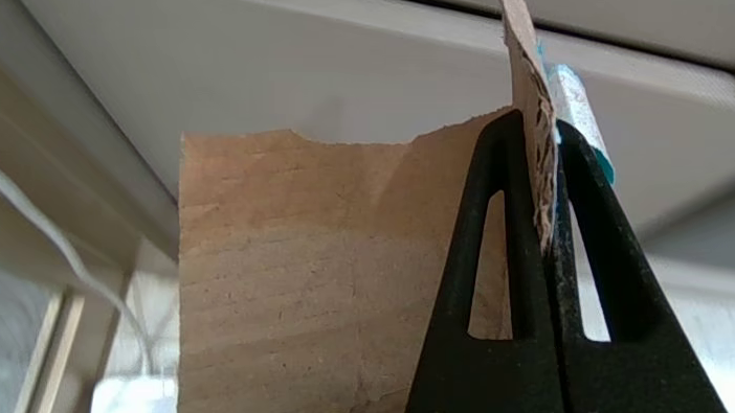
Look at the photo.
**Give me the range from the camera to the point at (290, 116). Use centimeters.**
43.0

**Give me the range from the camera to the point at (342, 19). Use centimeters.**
30.7

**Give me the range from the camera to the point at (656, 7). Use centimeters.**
26.2

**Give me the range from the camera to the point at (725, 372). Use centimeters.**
85.0

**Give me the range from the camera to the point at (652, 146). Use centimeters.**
35.8

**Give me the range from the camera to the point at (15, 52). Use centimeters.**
40.8

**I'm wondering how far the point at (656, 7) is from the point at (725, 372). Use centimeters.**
74.9

